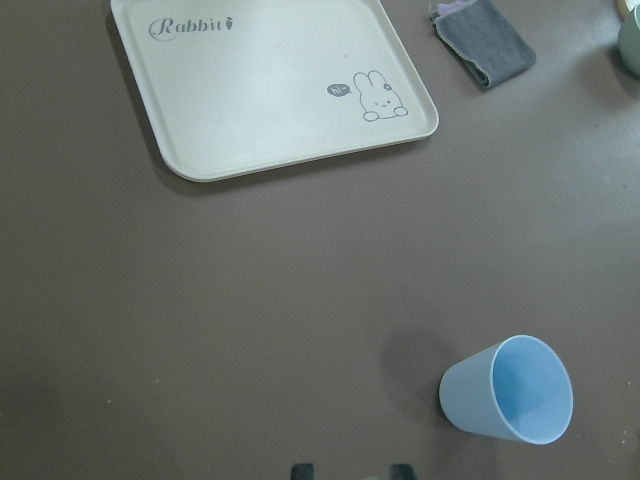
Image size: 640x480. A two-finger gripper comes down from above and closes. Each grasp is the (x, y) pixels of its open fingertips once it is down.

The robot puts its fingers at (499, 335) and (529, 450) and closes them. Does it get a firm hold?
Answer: Yes

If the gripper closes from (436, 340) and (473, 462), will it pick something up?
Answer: No

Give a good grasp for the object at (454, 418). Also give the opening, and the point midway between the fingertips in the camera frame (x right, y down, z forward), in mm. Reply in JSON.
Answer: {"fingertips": [[490, 335], [520, 452]], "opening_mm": 90, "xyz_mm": [147, 119, 371]}

